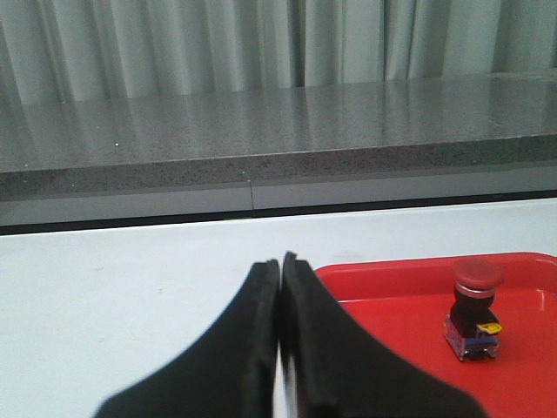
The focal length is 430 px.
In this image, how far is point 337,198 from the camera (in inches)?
25.12

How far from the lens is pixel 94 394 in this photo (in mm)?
351

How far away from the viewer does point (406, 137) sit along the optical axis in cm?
63.0

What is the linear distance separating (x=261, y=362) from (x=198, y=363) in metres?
0.011

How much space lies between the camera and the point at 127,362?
381 mm

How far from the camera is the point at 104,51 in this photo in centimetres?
107.9

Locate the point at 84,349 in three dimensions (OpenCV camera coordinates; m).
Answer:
(-0.181, 0.149, 0.401)

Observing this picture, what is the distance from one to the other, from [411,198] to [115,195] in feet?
1.439

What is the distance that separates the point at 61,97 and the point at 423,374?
125.2 cm

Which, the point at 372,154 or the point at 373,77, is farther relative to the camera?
the point at 373,77

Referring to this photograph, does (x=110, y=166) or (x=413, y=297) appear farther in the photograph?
(x=110, y=166)

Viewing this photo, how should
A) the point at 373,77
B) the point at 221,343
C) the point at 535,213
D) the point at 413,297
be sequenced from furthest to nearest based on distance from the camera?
the point at 373,77 → the point at 535,213 → the point at 413,297 → the point at 221,343

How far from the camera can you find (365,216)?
24.29 inches

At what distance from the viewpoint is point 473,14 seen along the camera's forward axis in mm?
1047

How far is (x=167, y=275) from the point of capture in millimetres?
509

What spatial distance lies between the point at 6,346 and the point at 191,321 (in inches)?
6.94

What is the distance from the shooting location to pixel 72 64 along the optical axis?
1.060 meters

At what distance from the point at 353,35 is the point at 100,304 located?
836 mm

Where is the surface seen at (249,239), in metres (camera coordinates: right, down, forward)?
(-0.040, 0.068, 0.575)

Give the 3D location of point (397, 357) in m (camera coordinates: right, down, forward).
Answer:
(0.019, 0.028, 0.071)

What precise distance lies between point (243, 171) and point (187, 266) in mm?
163

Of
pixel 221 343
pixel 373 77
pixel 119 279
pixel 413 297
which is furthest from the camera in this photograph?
pixel 373 77

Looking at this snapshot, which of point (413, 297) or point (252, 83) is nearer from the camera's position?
point (413, 297)
